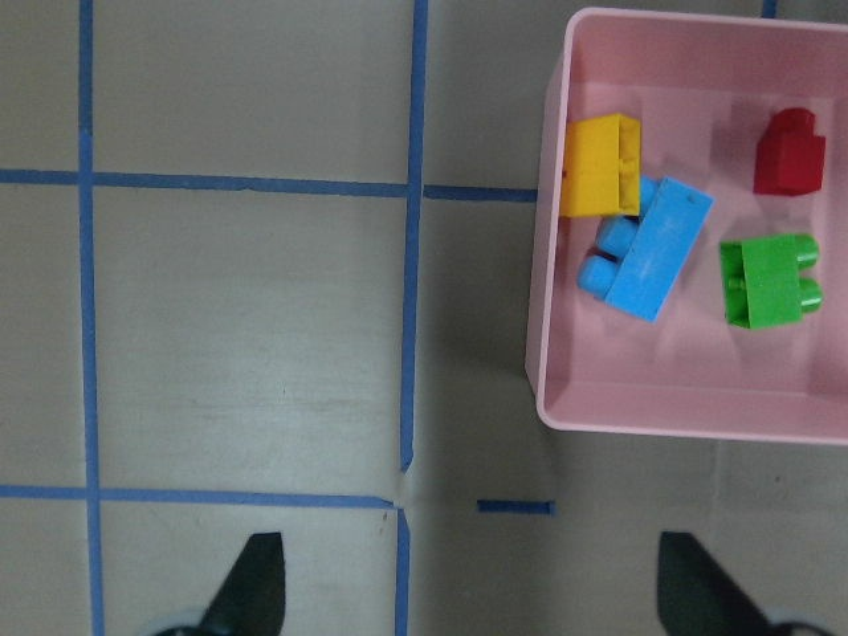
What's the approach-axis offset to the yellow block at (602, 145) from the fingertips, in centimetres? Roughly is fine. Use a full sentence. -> The forward distance from the fingertips along the tool axis to the yellow block at (602, 145) is 28 centimetres.
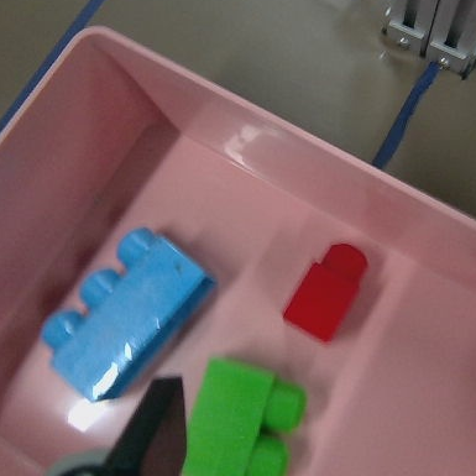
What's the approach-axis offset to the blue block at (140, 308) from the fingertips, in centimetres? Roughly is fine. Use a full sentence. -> The forward distance from the fingertips along the tool axis to the blue block at (140, 308) is 16 centimetres.
